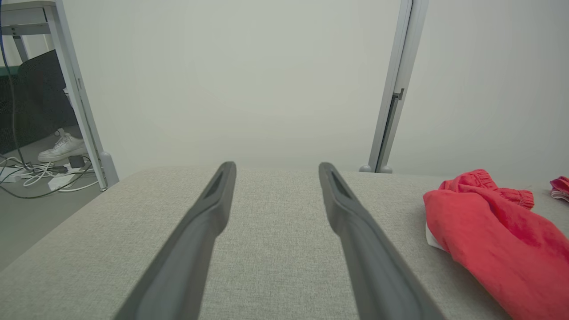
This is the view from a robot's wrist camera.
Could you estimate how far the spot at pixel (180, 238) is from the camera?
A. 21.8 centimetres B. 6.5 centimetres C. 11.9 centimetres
B
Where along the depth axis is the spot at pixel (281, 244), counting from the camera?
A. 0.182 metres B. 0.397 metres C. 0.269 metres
C
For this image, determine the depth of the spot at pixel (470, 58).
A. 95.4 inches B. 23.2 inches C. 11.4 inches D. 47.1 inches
B
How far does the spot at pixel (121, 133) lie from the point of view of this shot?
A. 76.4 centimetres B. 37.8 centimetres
A
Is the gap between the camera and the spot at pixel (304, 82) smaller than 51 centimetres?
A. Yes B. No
B
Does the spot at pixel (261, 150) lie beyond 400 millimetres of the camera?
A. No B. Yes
B
